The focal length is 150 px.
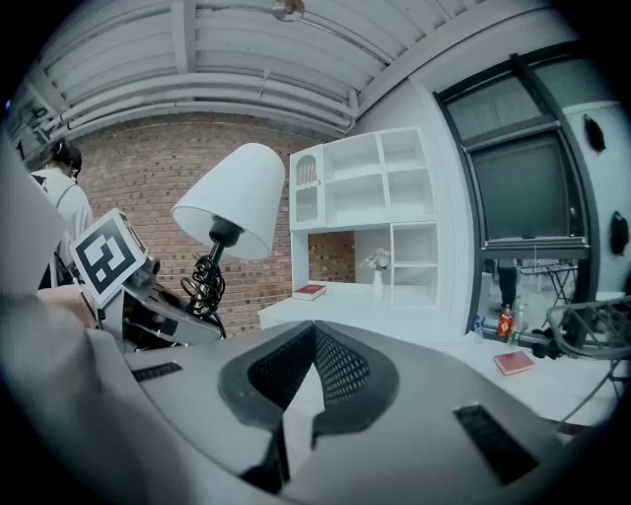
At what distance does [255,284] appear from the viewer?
1203 mm

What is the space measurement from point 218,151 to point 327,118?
1.110 meters

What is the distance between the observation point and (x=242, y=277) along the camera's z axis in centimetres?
115.4

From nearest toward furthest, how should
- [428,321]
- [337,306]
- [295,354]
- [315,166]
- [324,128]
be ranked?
1. [295,354]
2. [428,321]
3. [337,306]
4. [315,166]
5. [324,128]

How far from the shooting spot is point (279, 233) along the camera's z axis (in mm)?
1306

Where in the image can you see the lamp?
(237, 196)

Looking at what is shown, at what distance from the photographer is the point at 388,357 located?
2.23 inches

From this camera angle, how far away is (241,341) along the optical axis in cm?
7.0

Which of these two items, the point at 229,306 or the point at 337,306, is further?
the point at 229,306

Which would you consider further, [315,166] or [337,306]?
[315,166]

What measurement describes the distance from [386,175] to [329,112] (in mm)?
1047

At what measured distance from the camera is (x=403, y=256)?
108.0 cm

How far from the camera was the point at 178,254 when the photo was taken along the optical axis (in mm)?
906

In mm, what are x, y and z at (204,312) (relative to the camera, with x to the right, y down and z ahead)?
(-145, 80, 159)

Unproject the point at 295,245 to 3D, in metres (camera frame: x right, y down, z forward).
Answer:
(-0.164, -0.043, 1.134)

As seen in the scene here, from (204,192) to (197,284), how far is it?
4.91 inches

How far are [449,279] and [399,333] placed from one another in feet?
1.781

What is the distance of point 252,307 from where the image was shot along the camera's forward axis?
1181 mm
